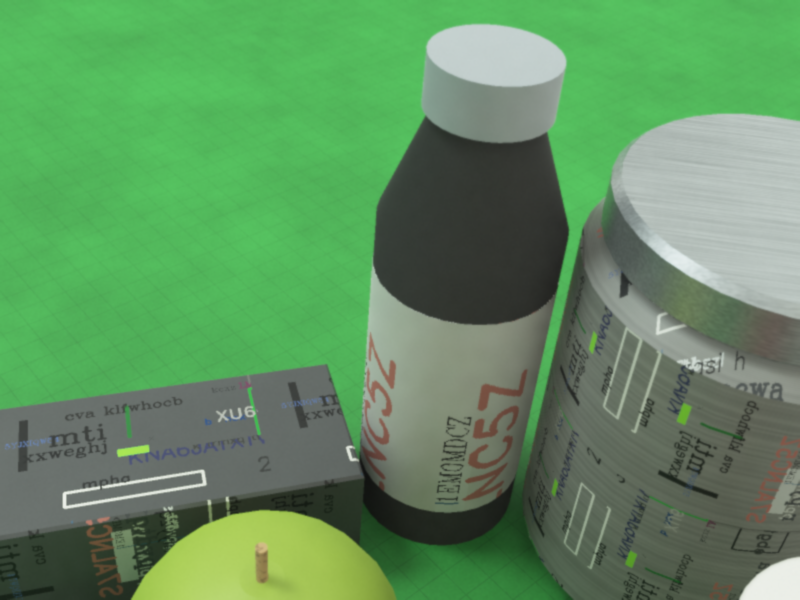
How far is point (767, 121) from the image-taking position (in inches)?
9.61

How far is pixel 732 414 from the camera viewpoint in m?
0.201

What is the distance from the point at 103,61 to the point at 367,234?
193mm

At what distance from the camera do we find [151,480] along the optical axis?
0.246 m

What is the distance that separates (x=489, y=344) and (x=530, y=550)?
80 mm

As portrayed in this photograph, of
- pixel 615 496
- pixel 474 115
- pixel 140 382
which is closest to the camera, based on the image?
pixel 474 115

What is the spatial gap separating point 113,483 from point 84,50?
12.74 inches

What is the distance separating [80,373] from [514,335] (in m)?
0.161

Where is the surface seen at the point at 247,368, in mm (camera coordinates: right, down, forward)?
(-51, 23, 330)

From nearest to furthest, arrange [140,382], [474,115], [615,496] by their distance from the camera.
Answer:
[474,115], [615,496], [140,382]

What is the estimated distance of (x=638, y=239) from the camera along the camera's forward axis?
204 millimetres

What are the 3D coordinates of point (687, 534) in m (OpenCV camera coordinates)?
(0.066, 0.054, 0.225)

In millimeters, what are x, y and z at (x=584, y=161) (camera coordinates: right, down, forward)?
(85, -64, 452)

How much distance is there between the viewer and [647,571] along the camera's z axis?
23.8 centimetres

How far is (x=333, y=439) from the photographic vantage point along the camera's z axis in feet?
0.857

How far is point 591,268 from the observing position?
223mm

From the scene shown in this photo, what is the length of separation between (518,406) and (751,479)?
0.064 m

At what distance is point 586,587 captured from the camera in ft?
0.838

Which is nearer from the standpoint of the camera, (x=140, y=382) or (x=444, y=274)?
(x=444, y=274)

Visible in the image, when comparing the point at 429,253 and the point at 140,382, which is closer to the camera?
the point at 429,253

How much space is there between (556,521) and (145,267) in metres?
0.190

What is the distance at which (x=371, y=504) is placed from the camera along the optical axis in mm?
284

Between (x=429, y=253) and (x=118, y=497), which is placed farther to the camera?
(x=118, y=497)
